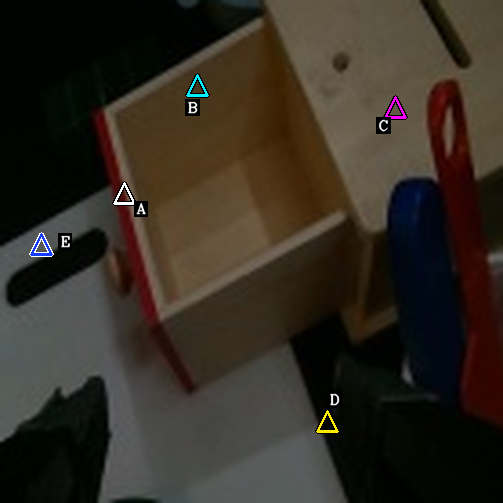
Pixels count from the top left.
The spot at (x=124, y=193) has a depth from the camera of 321 millimetres.
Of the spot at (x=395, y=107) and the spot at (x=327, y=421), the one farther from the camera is the spot at (x=327, y=421).
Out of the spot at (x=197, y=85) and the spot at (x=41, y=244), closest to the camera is the spot at (x=197, y=85).
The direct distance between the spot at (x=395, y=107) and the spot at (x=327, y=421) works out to 150 millimetres.
